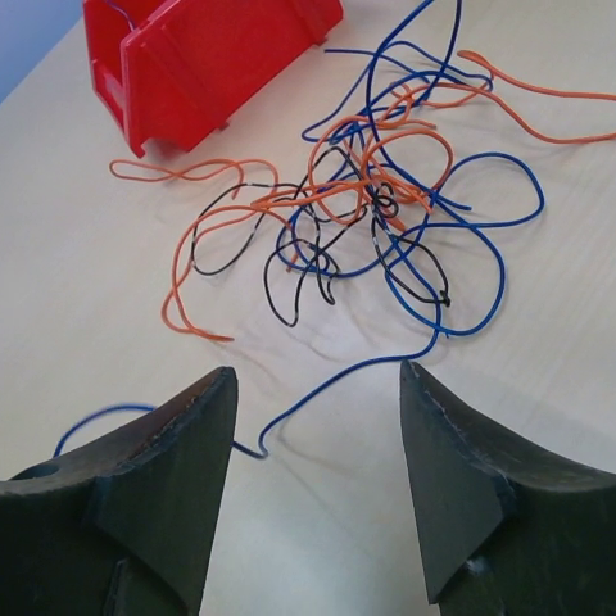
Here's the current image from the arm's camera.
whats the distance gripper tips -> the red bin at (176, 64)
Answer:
around 24.7 cm
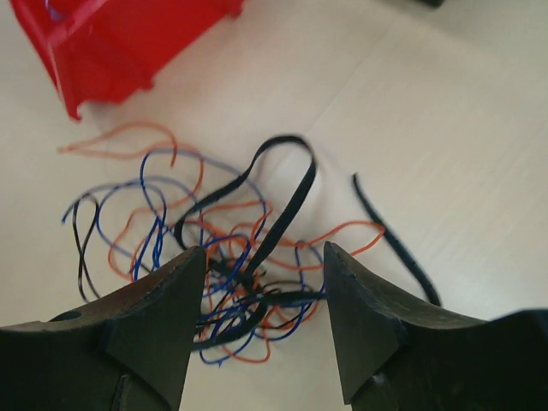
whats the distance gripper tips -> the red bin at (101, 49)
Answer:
around 17.2 cm
